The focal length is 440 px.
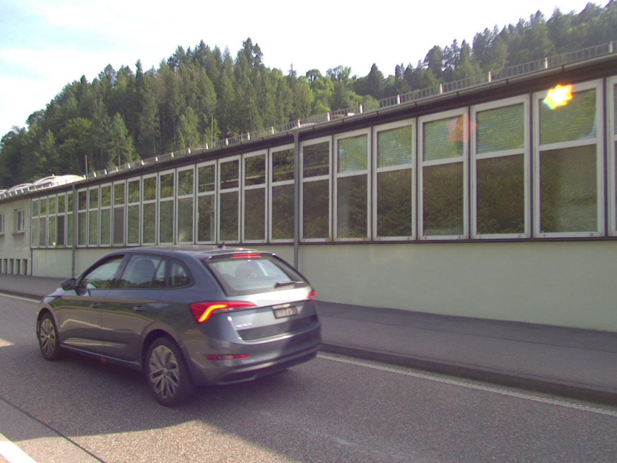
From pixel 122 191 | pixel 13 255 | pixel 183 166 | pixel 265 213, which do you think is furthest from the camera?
pixel 13 255

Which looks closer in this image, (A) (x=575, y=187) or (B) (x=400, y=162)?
(A) (x=575, y=187)

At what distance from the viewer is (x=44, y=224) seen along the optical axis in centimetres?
1978

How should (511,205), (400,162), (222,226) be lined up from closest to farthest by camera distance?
(511,205)
(400,162)
(222,226)

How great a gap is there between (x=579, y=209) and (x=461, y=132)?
234cm

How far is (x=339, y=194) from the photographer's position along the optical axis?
10258 millimetres

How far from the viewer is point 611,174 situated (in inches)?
280

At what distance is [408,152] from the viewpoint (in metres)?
9.17

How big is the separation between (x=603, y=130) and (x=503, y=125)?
4.75 feet

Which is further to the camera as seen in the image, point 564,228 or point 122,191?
point 122,191

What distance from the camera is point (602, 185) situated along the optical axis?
719 cm

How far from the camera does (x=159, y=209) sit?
14274 mm

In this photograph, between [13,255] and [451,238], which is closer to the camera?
[451,238]

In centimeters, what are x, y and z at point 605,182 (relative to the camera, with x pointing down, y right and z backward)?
(-82, 507, -805)

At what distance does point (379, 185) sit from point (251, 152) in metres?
3.92

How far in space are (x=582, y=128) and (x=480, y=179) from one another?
1.65 metres

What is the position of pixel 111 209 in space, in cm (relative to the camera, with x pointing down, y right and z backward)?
(-80, -745, -1614)

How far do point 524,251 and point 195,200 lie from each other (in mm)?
8913

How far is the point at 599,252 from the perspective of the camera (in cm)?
720

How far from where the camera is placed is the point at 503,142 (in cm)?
816

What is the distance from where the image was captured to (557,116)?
25.0 ft

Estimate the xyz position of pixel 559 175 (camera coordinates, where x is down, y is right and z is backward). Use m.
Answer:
(-0.98, 4.48, -8.36)

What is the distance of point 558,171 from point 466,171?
1.54m
